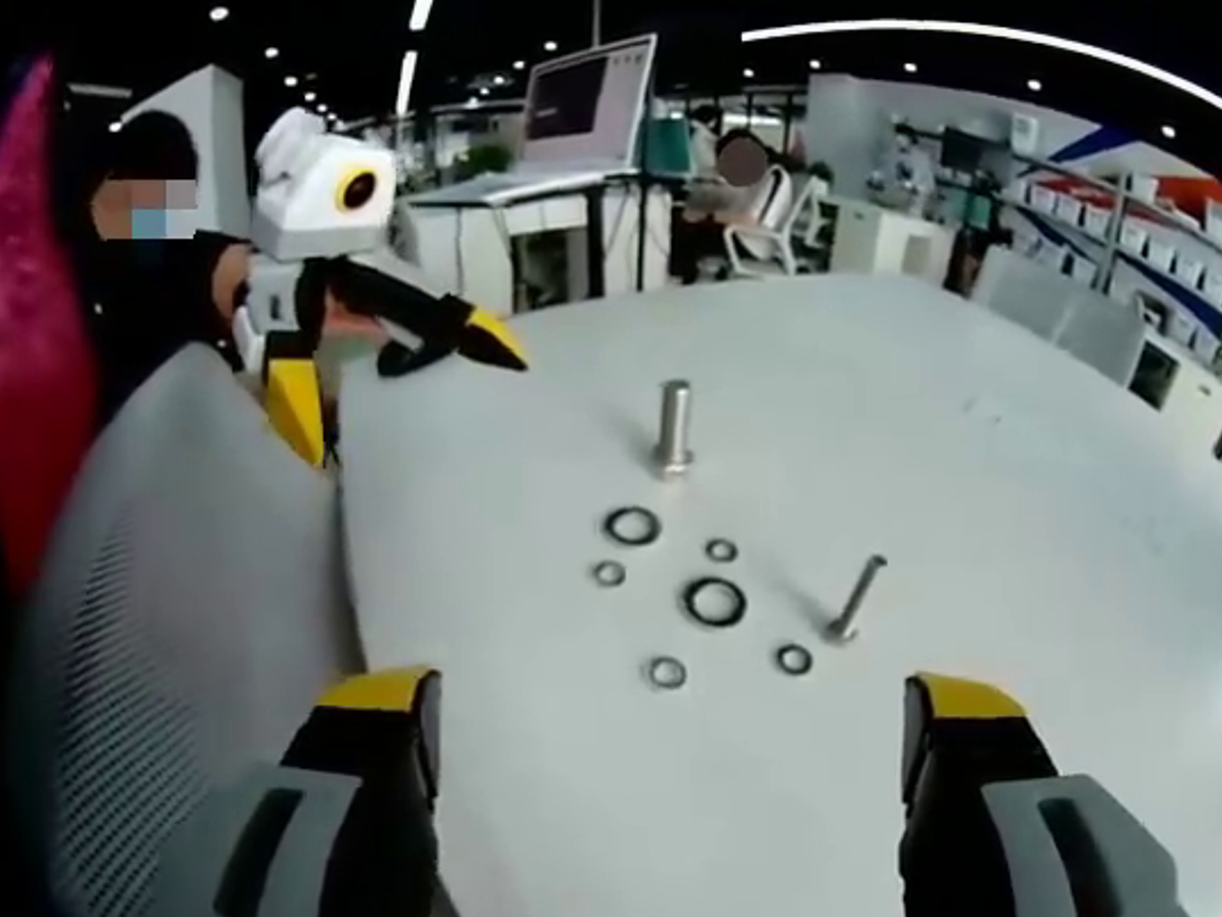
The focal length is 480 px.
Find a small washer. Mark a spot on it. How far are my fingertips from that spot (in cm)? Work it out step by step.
Where the fingertips would meet: at (665, 689), depth ≈ 12.5 cm
Small washer: at (629, 526), depth ≈ 29.1 cm
Ahead = object depth - fingertip depth = 29.1 - 12.5 = 16.6 cm
Right of the fingertips ≈ -1.8 cm
Down from the fingertips ≈ -2.7 cm
Total distance = √(ahead² + right² + down²) = √(16.6² + (-1.8)² + (-2.7)²) = 16.9 cm
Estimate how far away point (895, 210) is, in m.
2.740
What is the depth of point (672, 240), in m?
2.418
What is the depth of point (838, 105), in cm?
302.8
